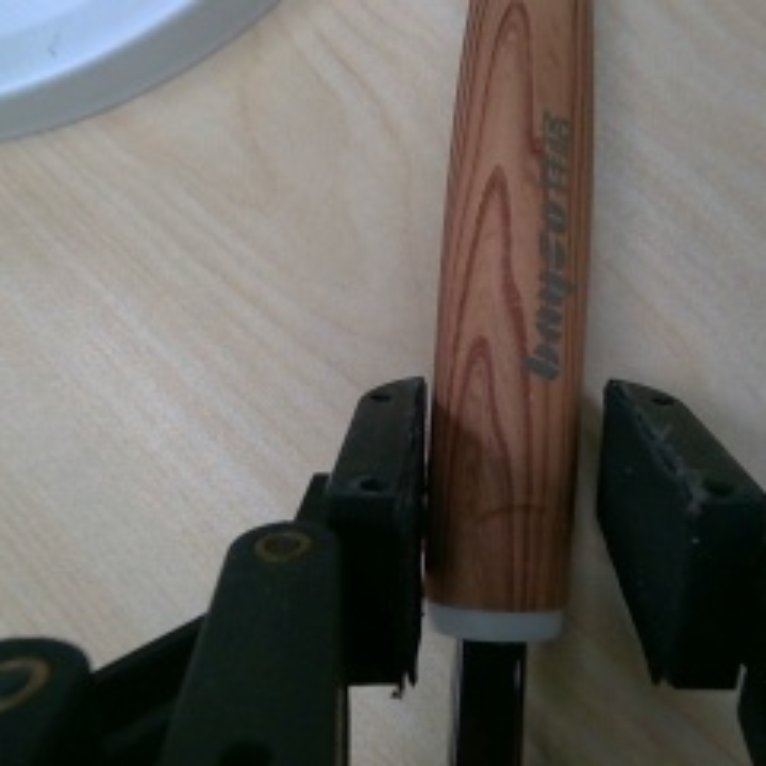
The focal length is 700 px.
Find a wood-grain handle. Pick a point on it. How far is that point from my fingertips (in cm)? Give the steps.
Where the fingertips would meet: pixel (500, 423), depth ≈ 11.2 cm
Wood-grain handle: pixel (518, 183), depth ≈ 8.9 cm
Ahead = object depth - fingertip depth = 8.9 - 11.2 = -2.3 cm
Right of the fingertips ≈ 0.0 cm
Down from the fingertips ≈ -3.2 cm
Distance = √(ahead² + right² + down²) = √((-2.3)² + 0.0² + (-3.2)²) = 3.9 cm
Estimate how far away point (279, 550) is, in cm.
6.7
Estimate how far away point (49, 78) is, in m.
0.119
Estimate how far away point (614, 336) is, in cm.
11.6
